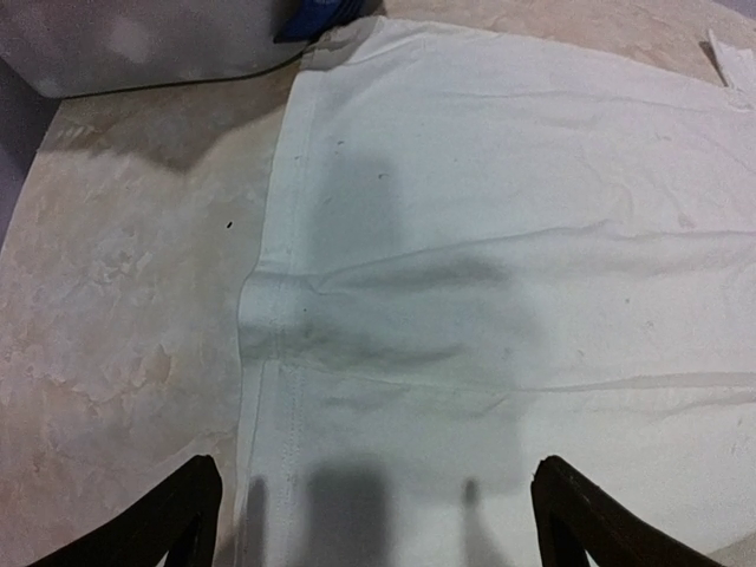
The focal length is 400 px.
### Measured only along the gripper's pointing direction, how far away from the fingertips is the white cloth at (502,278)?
0.117 m

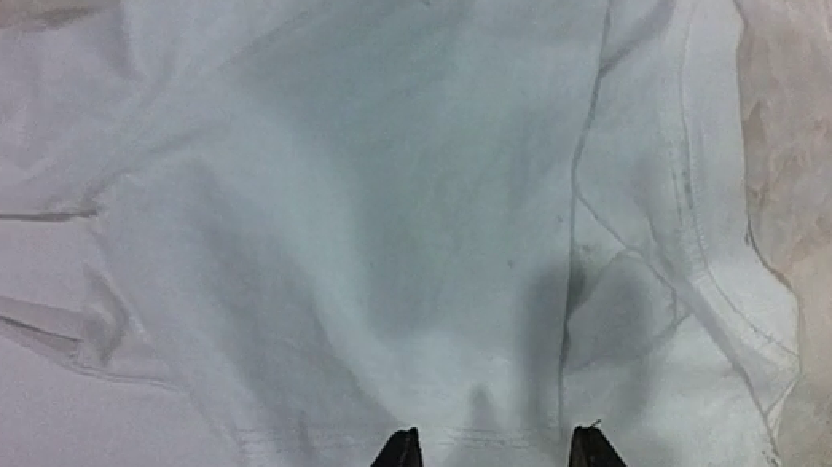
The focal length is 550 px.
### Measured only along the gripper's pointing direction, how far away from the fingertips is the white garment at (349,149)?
0.113 m

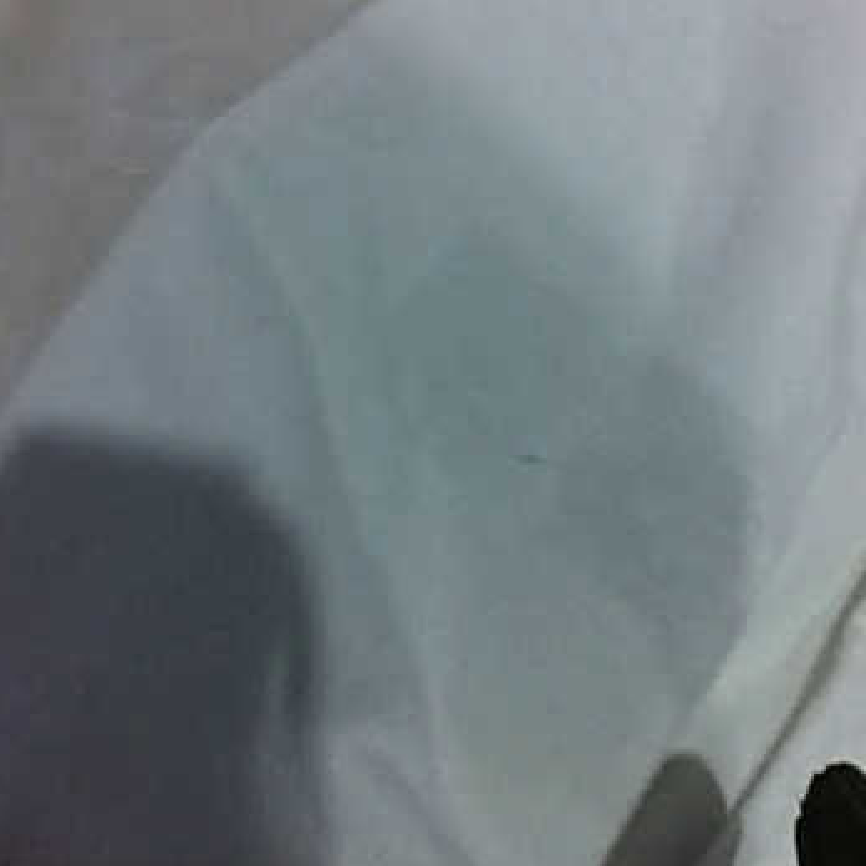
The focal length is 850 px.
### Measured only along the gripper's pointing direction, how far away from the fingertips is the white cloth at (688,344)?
0.059 m

